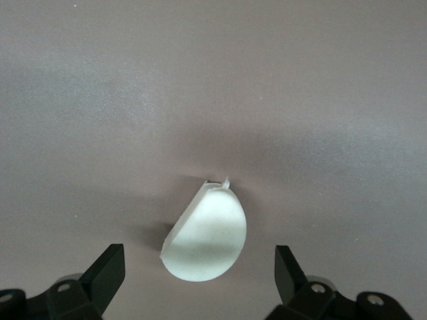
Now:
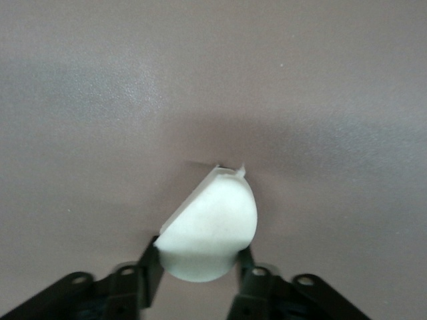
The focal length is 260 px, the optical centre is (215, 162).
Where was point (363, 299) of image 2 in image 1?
hidden
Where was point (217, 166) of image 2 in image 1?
[206, 181]
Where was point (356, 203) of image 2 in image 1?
[323, 213]
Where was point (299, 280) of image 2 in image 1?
on the gripper
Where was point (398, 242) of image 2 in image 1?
[359, 246]
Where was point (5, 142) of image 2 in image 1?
[23, 156]
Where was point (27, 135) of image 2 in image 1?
[42, 151]
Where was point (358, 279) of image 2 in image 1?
[326, 279]
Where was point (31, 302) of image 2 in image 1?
on the gripper
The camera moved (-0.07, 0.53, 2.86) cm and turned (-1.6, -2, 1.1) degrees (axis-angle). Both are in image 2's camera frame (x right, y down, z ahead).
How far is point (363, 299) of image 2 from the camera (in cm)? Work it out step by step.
Same point in image 1: hidden, so can't triangulate
Depth by eye ≈ 17.7 cm
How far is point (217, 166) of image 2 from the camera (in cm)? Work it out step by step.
Same point in image 1: (206, 181)
Lens distortion: small
Without the rotation = (206, 181) rotated by (1.6, 2, -1.1) degrees = (215, 174)
Shift in y = 174 − 166 = 8 px, too small to triangulate
Depth by eye ≈ 16.0 cm
